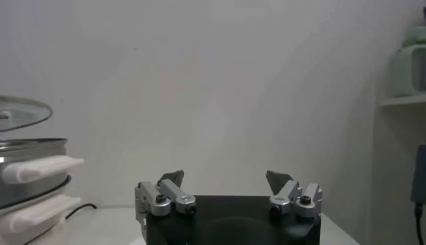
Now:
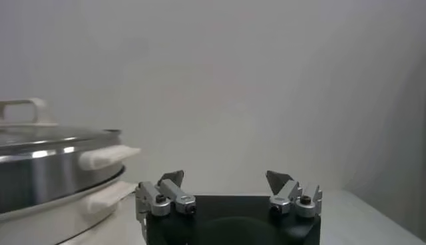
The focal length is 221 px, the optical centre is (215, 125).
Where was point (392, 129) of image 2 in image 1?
[347, 143]
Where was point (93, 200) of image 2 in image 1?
[18, 217]
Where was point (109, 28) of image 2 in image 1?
[70, 31]
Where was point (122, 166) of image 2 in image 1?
[67, 178]
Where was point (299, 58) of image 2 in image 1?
[262, 72]
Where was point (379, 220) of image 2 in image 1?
[330, 231]
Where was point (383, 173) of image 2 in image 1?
[339, 185]
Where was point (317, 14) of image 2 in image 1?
[280, 31]
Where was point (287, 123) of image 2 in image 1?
[250, 135]
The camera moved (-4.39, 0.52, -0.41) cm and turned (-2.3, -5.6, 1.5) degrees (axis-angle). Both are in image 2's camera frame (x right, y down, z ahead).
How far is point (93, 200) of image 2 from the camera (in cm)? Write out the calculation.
Match in image 1: (18, 217)
Lens distortion: small
Without the rotation = (18, 217) rotated by (2.3, 5.6, -1.5) degrees = (58, 205)
Parallax in x = 58 - 93 = -35 px
Pixels from centre = 58 - 215 = -157 px
Depth = (focal length * move right - pixels from centre * move ahead) / parallax = (221 * (-4.39) - (-157) * (-0.41)) / (-35) = (-970.19 - 64.37) / (-35) = -1034.56 / (-35) = 29.6 cm
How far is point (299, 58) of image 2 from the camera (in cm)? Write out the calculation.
Match in image 1: (262, 72)
Lens distortion: small
Without the rotation = (262, 72) rotated by (2.3, 5.6, -1.5) degrees = (284, 59)
Parallax in x = 284 - 299 = -15 px
Pixels from centre = 284 - 215 = 69 px
Depth = (focal length * move right - pixels from centre * move ahead) / parallax = (221 * (-4.39) - 69 * (-0.41)) / (-15) = (-970.19 - (-28.29)) / (-15) = -941.9 / (-15) = 62.8 cm
